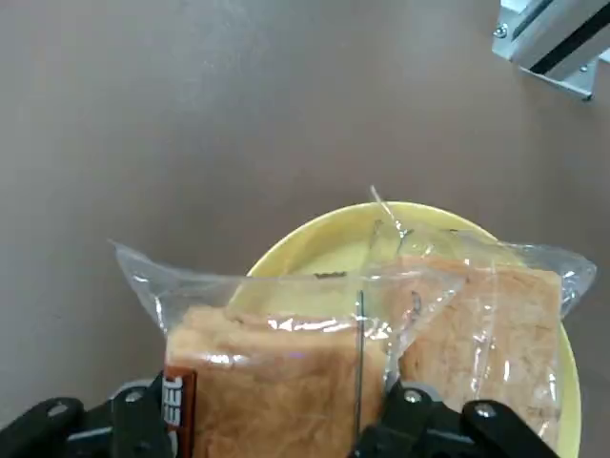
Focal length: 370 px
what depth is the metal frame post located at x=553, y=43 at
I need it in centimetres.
About 21.3 centimetres.

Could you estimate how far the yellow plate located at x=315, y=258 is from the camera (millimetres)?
It's 195 millimetres away.

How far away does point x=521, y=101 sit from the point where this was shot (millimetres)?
The depth is 237 millimetres.

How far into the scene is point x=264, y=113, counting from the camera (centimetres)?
I'd say 21.4 centimetres.

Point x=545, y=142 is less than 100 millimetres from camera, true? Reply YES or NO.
NO.

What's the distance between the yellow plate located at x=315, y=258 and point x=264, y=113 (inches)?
Around 3.5 inches, point to point.

